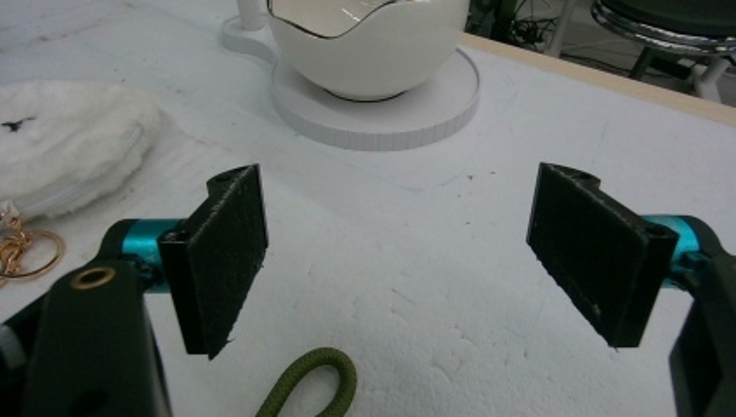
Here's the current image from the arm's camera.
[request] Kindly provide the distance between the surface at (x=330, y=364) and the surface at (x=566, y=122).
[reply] around 24.7 centimetres
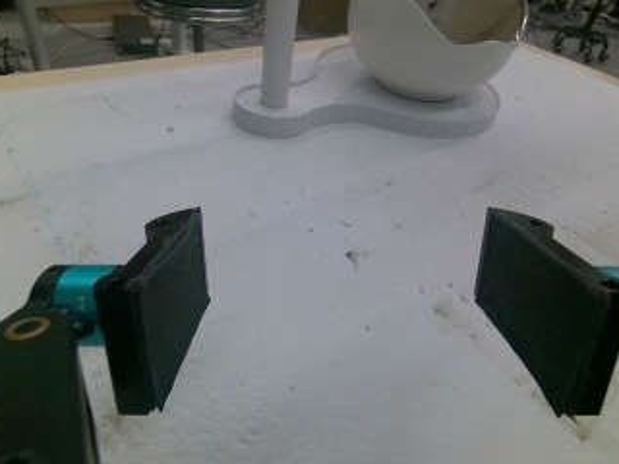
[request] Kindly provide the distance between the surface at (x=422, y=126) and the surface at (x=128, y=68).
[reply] around 24.5 centimetres
